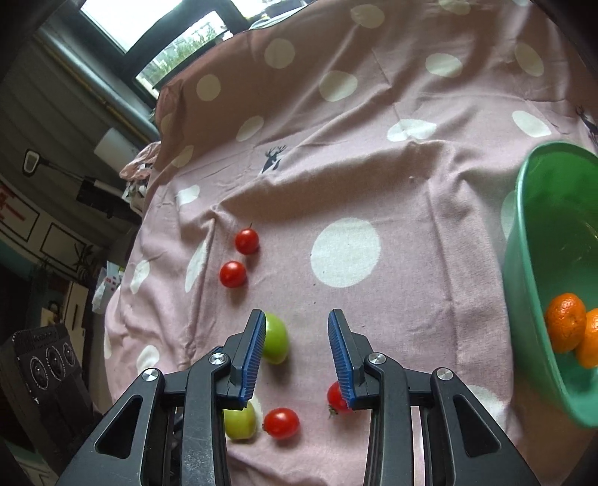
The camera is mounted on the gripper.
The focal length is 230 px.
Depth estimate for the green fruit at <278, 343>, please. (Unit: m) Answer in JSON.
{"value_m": 0.168}

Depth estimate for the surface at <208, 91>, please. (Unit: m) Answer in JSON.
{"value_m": 0.400}

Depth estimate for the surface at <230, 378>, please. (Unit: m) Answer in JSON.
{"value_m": 0.073}

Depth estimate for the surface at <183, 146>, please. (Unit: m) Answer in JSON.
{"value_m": 0.481}

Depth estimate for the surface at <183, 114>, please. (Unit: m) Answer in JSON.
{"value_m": 0.440}

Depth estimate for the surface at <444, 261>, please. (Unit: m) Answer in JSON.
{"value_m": 0.144}

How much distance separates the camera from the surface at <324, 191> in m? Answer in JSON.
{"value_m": 0.227}

